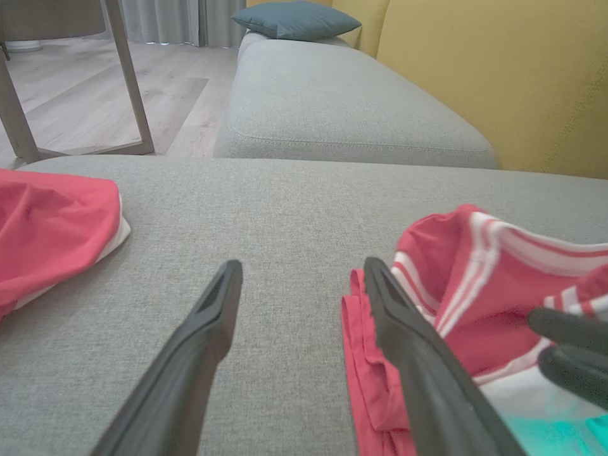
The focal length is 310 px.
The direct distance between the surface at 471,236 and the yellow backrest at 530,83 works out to 64.7 cm.
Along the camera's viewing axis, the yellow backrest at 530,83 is 60.2 cm out.
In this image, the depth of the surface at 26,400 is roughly 14.2 cm.
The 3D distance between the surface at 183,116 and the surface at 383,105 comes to 118.3 cm.
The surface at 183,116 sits 152.3 cm from the camera.
